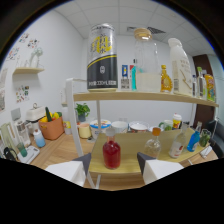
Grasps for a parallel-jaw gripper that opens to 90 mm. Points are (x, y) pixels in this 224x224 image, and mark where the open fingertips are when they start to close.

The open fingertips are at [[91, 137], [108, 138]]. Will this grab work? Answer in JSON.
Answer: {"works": false, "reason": "finger_hits_object"}

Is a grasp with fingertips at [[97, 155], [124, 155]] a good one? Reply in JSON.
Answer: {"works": false, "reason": "misses"}

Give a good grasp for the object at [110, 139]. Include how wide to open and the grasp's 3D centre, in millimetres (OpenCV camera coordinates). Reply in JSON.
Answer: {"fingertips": [[99, 143], [121, 143]], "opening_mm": 44, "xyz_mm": [-2, 60, 163]}

